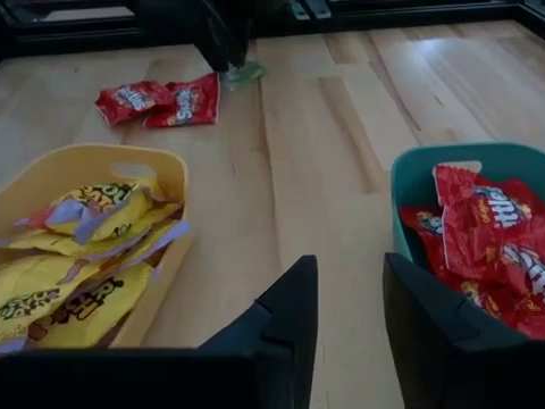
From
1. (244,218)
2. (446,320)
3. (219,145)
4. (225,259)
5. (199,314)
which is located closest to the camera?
(446,320)

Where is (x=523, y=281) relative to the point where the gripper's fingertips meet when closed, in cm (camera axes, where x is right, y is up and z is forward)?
(9.3, -1.6, 4.8)

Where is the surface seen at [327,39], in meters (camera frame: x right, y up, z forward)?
(0.077, 0.228, 0.502)

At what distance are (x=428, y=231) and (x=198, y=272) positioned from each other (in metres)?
0.15

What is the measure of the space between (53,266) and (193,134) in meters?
0.20

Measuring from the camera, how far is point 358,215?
10.61 inches

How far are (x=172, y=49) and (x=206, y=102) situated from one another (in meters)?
0.17

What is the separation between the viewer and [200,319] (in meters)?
0.22

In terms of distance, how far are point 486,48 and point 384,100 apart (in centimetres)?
20.0

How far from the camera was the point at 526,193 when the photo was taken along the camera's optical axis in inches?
8.31

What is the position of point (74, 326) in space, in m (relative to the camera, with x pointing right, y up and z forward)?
(-0.094, -0.059, 0.184)

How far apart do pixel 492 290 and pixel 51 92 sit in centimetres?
48.3

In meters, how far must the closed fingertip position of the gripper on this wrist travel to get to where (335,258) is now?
0.14

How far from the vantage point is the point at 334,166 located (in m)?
0.31

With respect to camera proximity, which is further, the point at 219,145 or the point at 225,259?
the point at 219,145

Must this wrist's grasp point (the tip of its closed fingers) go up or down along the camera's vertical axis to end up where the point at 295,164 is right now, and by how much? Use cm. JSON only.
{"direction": "up", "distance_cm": 5.4}

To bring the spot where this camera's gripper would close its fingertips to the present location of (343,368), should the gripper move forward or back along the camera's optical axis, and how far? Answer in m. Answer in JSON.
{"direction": "forward", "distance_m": 0.085}

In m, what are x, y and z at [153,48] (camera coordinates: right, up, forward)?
(-0.160, 0.213, 0.518)

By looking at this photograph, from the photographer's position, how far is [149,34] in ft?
1.67

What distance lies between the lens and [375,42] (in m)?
0.49

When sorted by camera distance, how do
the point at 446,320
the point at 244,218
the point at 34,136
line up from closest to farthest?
the point at 446,320 < the point at 244,218 < the point at 34,136

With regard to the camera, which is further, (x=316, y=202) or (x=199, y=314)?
(x=316, y=202)

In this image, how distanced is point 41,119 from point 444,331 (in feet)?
1.47

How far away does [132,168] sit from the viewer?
0.25 m

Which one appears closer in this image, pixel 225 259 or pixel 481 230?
pixel 481 230

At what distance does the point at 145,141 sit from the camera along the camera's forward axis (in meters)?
0.36

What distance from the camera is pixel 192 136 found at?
1.182 feet
